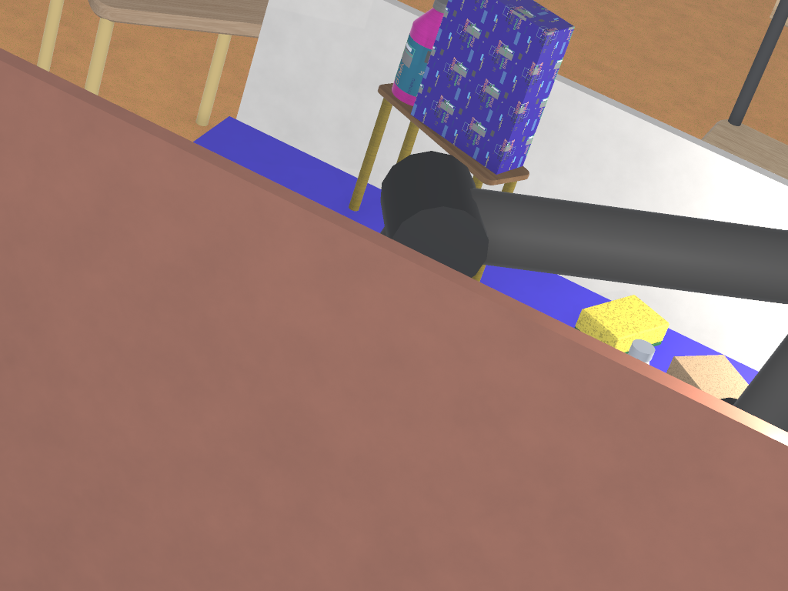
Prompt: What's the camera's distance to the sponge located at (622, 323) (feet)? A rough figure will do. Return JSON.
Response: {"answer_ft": 9}

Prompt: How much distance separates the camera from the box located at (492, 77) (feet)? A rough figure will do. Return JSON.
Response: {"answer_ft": 8}

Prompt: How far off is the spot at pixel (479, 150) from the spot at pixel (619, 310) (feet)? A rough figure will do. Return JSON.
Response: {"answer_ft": 1}

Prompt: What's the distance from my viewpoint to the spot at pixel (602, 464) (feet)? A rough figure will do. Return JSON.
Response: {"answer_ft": 5}

